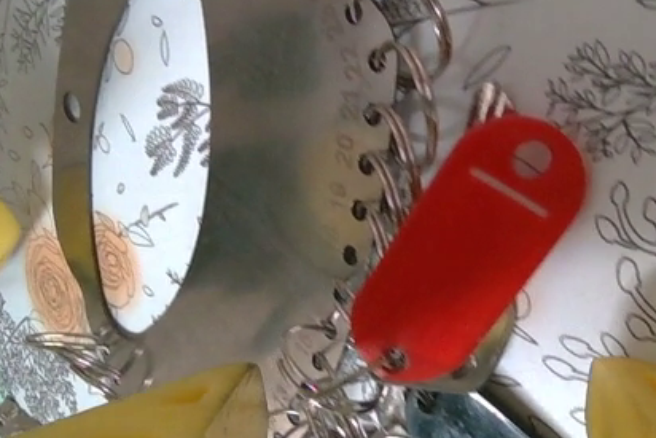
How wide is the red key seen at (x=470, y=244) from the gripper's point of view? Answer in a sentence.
Edge to edge, the red key seen at (x=470, y=244) spans 2.1 centimeters.

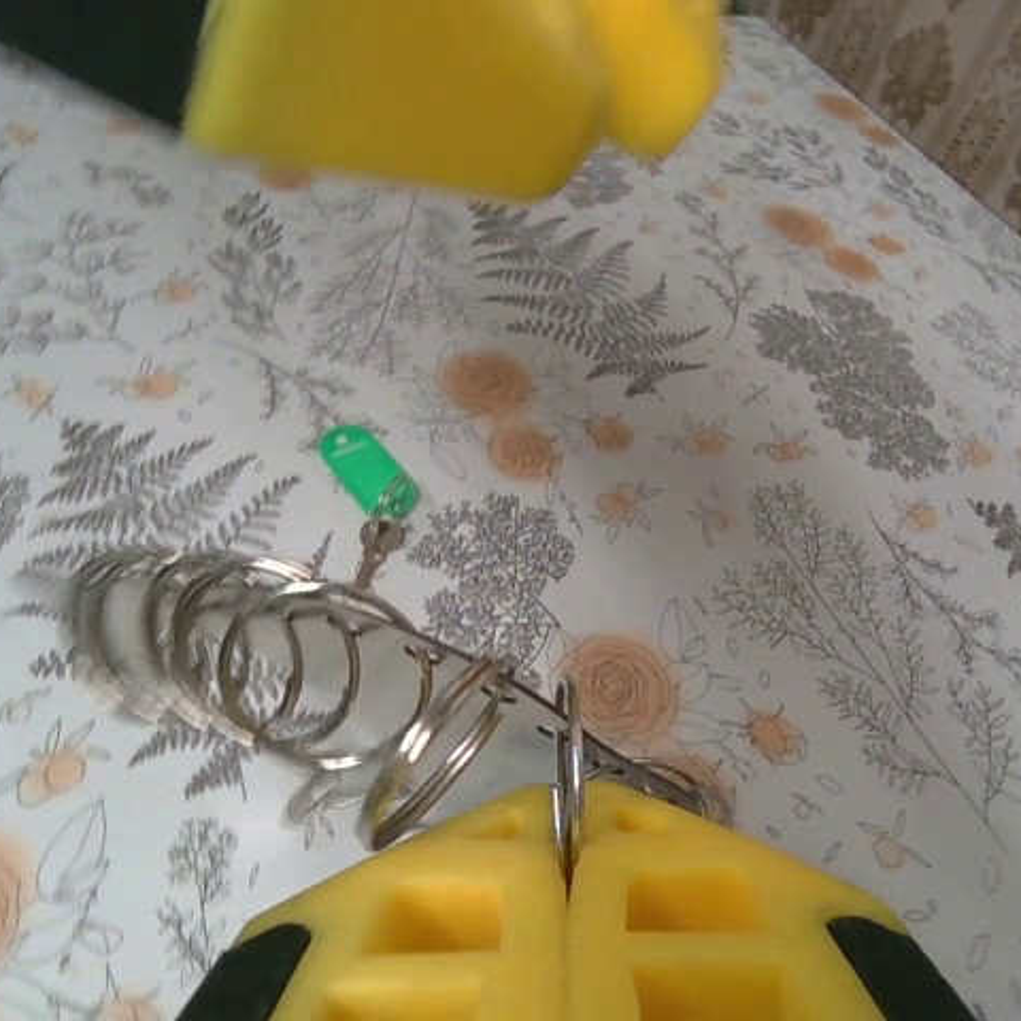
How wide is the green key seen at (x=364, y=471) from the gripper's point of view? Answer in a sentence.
Edge to edge, the green key seen at (x=364, y=471) spans 2.1 centimeters.

